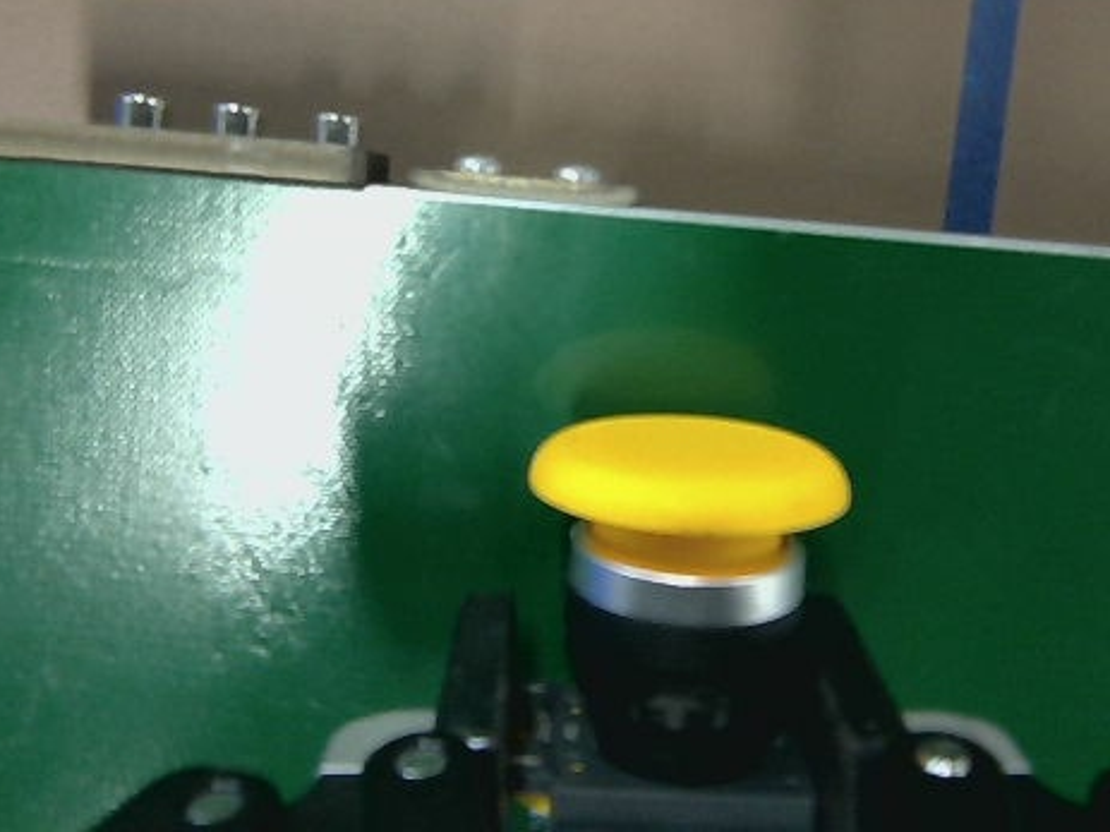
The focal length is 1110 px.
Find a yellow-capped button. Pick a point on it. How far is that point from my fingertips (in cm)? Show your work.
Where the fingertips would meet: at (668, 659), depth ≈ 16.0 cm
Yellow-capped button: at (679, 495), depth ≈ 13.2 cm
Ahead = object depth − fingertip depth = 13.2 − 16.0 = -2.8 cm
Right of the fingertips ≈ -0.1 cm
Down from the fingertips ≈ -3.0 cm
Straight-line distance = √(ahead² + right² + down²) = √((-2.8)² + (-0.1)² + (-3.0)²) = 4.1 cm
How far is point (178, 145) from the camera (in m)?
0.156
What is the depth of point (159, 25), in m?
0.222
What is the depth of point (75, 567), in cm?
16.0
